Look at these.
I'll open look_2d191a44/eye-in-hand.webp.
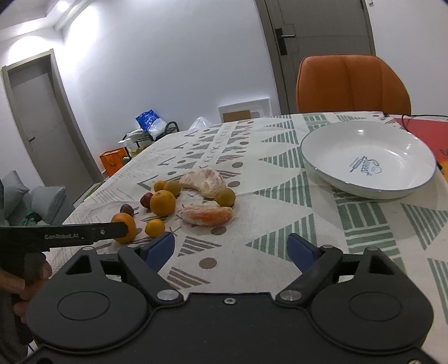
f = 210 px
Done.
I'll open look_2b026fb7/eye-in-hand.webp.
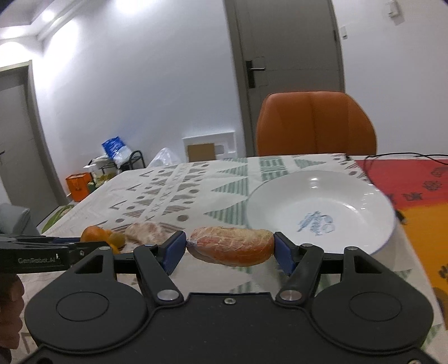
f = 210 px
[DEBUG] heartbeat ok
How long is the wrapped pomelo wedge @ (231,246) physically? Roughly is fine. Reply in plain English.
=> 5 centimetres or so.
